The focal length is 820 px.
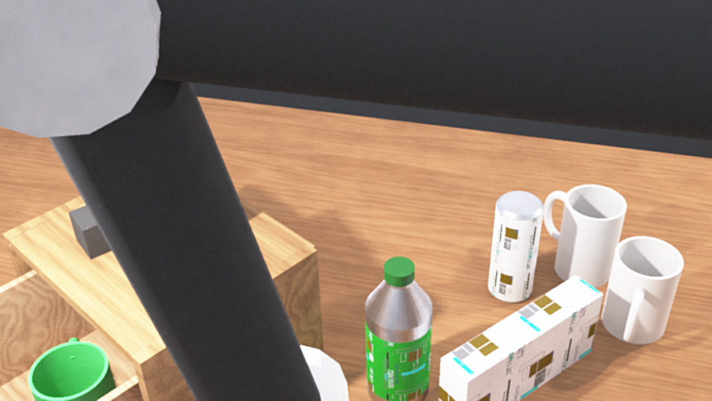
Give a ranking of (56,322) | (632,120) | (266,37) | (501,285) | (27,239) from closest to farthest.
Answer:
(266,37)
(632,120)
(27,239)
(56,322)
(501,285)

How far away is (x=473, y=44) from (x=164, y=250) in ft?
0.69

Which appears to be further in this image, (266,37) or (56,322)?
(56,322)

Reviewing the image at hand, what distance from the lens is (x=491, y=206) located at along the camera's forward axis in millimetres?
1151

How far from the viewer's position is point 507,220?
3.032 feet

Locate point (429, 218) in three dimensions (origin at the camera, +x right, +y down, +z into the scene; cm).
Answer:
(10.1, 2.5, 113.2)

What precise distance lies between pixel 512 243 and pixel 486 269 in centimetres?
11.5

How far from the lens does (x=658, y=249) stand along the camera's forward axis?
3.066 ft

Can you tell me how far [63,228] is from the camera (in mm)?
852

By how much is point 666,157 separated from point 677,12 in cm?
87.7

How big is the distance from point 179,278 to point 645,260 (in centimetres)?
63.8

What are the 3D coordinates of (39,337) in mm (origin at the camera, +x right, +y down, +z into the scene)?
(-345, 149, 899)

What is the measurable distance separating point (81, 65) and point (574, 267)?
2.458ft

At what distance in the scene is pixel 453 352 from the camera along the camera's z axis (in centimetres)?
81.5

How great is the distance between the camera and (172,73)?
1.360ft

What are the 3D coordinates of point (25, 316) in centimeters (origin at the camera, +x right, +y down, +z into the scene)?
(-35.0, 12.2, 87.3)

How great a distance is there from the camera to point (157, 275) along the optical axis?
1.595 feet

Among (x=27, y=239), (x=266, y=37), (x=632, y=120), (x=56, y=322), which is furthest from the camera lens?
(x=56, y=322)

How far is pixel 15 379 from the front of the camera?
35.27 inches

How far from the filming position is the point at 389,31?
398 mm

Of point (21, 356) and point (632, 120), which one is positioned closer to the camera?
point (632, 120)

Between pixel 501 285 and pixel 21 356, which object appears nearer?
pixel 21 356

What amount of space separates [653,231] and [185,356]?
2.492ft
